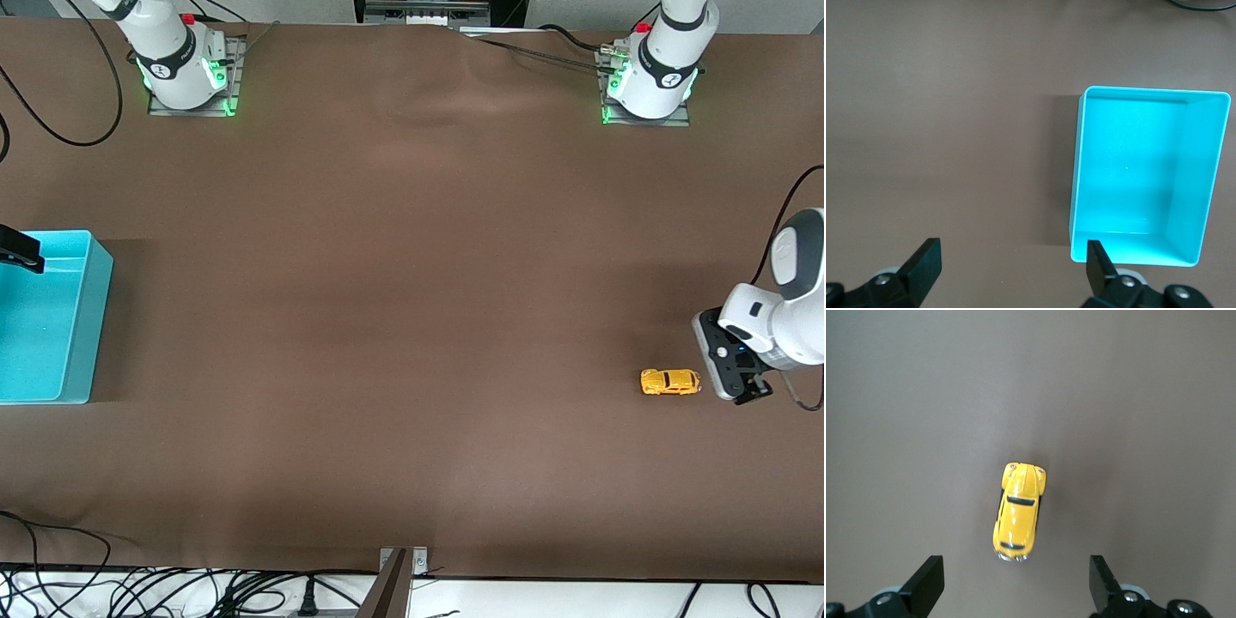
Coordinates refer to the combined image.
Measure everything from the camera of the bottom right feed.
### What is the depth value of the point at column 943, row 596, in cm? No need to be exact.
approximately 29 centimetres

### What is the depth value of the car near column 1017, row 511, in cm? No need to be exact.
approximately 26 centimetres

### What is the depth value of the point at column 1004, row 459, in cm? No need to be exact.
approximately 29 centimetres

### What is the depth value of the point at column 1050, row 335, in cm? No need to be exact.
approximately 28 centimetres

### What is the depth value of the point at column 849, row 420, in cm? No need to be exact.
approximately 27 centimetres

### What is the depth value of the point at column 871, row 595, in cm? No need to be exact.
approximately 29 centimetres

